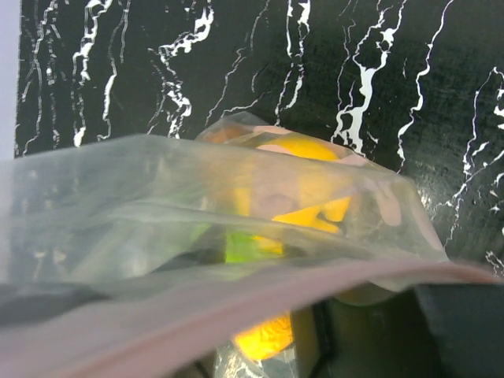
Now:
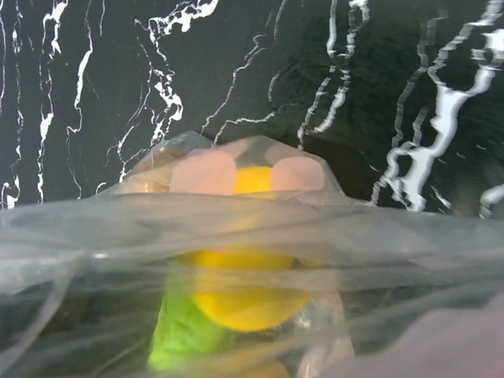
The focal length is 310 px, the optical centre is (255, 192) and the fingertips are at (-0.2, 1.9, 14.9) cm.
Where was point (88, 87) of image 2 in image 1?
[114, 102]
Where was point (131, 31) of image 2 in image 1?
[146, 57]
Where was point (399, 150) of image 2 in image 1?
[343, 111]
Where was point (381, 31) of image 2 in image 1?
[319, 37]
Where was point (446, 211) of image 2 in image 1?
[377, 146]
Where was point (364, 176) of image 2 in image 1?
[323, 133]
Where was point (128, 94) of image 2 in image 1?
[147, 102]
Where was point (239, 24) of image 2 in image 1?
[225, 43]
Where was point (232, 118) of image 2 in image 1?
[228, 108]
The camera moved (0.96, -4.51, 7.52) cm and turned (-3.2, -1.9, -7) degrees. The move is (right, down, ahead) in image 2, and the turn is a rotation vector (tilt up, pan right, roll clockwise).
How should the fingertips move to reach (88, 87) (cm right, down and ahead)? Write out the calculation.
Same point in image 1: (114, 102)
Lens distortion: small
With the camera's turn undone = (114, 102) rotated by (3.2, 1.9, 7) degrees = (137, 68)
Parallax in x = 137 − 88 = 49 px
Pixels from centre = 137 − 255 = -118 px
Depth = (focal length × move right − pixels from centre × move ahead) / parallax = (310 × 0.96 − (-118) × 7.52) / 49 = (297.6 − (-887.36)) / 49 = 1184.96 / 49 = 24.2 cm
Right of the camera ≈ -13.2 cm
Down from the camera ≈ -8.3 cm
Offset = (right, down, depth) − fingertips = (-13.2, -8.3, 24.2) − (-0.2, 1.9, 14.9) = (-13.0, -10.2, 9.3) cm
Between the fingers? no
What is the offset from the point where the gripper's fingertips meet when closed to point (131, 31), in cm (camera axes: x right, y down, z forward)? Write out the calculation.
Same point in image 1: (146, 57)
Lens distortion: small
With the camera's turn undone = (146, 57) rotated by (3.2, 1.9, 7) degrees = (173, 25)
Parallax in x = 173 − 131 = 42 px
Pixels from centre = 173 − 255 = -82 px
Depth = (focal length × move right − pixels from centre × move ahead) / parallax = (310 × 0.96 − (-82) × 7.52) / 42 = (297.6 − (-616.64)) / 42 = 914.24 / 42 = 21.8 cm
Right of the camera ≈ -8.9 cm
Down from the camera ≈ -11.5 cm
Offset = (right, down, depth) − fingertips = (-8.9, -11.5, 21.8) − (-0.2, 1.9, 14.9) = (-8.7, -13.4, 6.9) cm
Between the fingers? no
